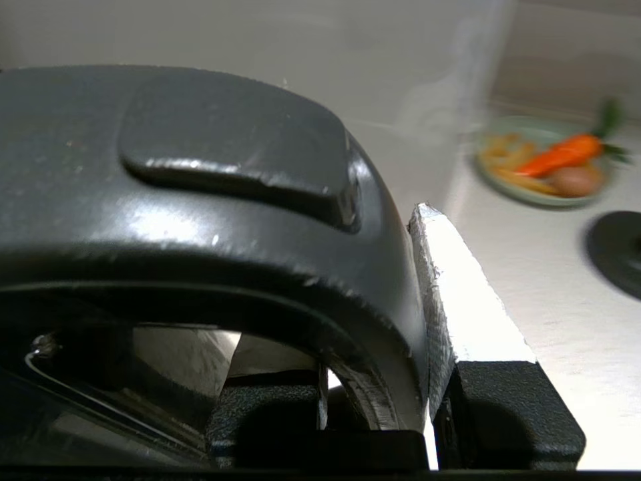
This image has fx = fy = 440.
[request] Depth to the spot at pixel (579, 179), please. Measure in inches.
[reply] 23.0
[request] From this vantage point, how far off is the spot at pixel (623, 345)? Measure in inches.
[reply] 17.9
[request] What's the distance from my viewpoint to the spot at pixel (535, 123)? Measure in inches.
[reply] 26.4
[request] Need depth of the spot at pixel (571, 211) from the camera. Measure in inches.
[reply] 23.6
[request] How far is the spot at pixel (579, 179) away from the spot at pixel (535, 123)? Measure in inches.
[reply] 5.2
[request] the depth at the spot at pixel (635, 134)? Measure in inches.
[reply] 25.0
